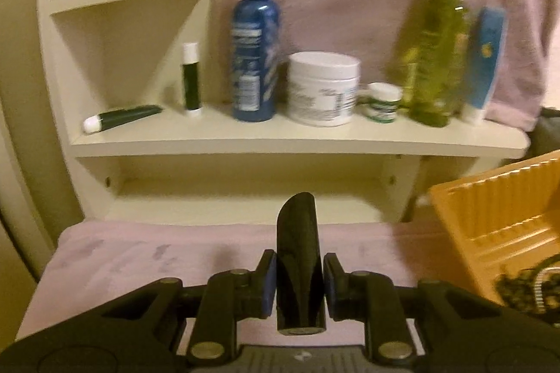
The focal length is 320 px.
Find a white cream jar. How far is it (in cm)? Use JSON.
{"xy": [323, 87], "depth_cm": 25.4}
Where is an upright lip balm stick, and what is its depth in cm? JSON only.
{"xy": [191, 77], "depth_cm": 25.9}
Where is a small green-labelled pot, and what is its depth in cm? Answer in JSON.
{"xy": [381, 102], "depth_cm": 28.5}
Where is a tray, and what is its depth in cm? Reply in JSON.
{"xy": [525, 188], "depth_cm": 27.7}
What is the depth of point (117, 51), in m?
0.269
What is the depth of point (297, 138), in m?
0.255
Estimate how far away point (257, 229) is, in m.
0.292
